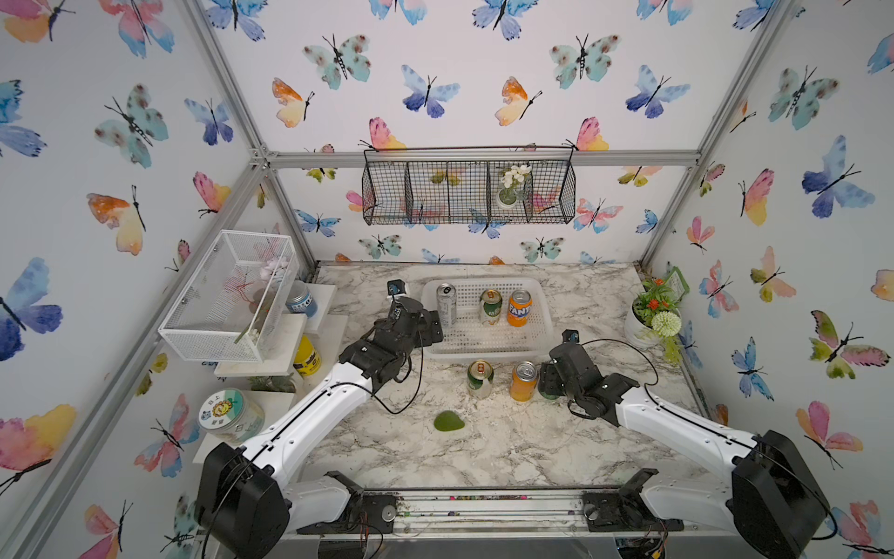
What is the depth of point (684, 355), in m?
1.053
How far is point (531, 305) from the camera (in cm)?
99.2
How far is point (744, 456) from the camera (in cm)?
43.7
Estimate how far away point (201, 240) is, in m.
0.735
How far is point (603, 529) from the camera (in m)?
0.731
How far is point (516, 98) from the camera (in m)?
0.867
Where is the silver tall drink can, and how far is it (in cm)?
(446, 293), 95.9 cm
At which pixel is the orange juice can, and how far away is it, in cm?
(524, 378), 84.4 cm
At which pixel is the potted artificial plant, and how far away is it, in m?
(654, 315), 0.910 m
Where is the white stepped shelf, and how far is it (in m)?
(300, 346), 0.774 m
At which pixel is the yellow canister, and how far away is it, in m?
(308, 359), 0.889 m
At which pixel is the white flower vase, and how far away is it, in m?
(514, 174), 0.900 m
